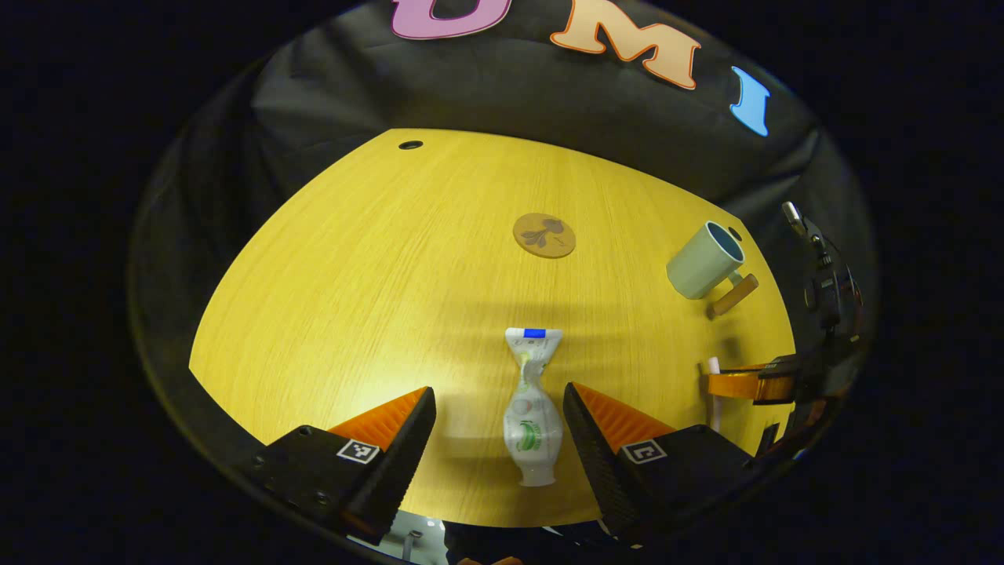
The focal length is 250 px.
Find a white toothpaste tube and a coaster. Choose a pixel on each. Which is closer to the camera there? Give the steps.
White toothpaste tube: at (535, 346), depth ≈ 19.7 cm
Coaster: at (545, 236), depth ≈ 30.1 cm
Compare the depths: 19.7 < 30.1
Closer: white toothpaste tube
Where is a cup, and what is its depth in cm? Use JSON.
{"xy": [706, 264], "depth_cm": 23.3}
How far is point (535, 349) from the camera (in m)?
0.196
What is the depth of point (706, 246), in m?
0.226
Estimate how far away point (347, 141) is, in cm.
45.0
